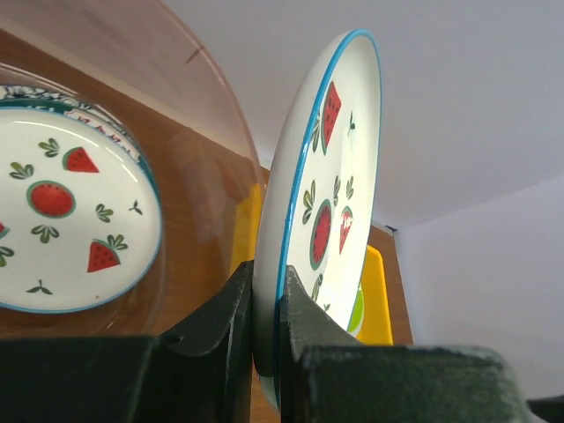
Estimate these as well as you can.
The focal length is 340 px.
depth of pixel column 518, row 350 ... 30.0 inches
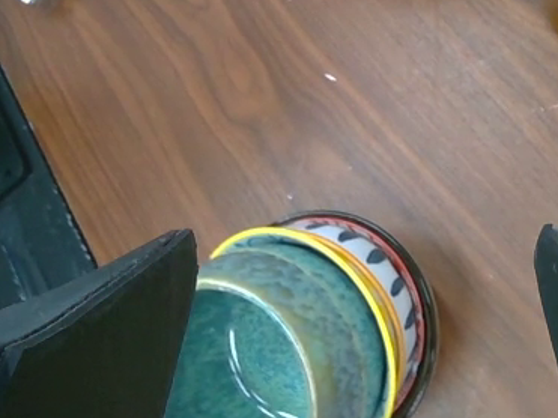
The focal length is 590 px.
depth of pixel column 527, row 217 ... 13.5 inches
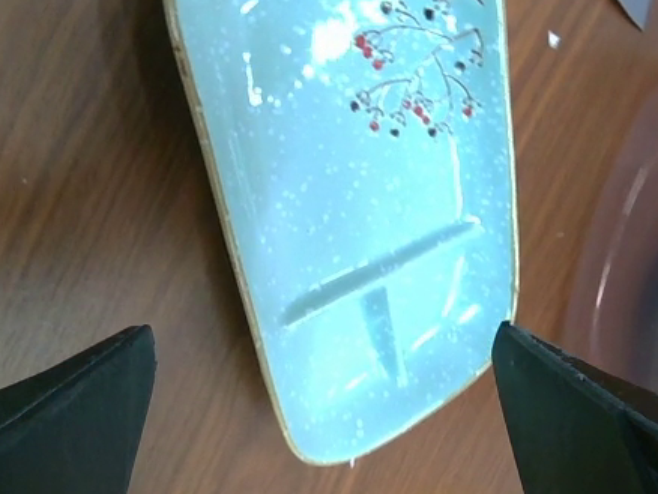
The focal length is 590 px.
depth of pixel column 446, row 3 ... 9.2 inches
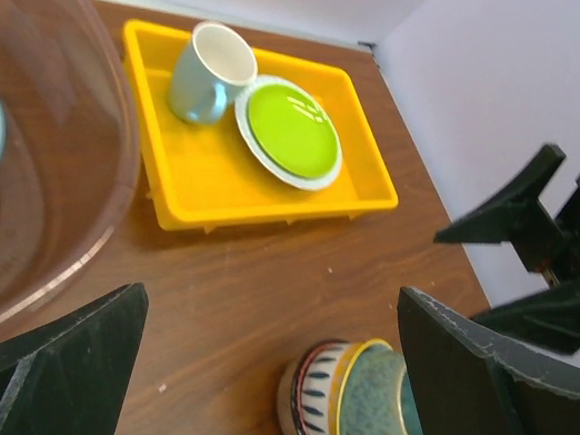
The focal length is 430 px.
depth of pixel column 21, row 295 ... 9.1 inches
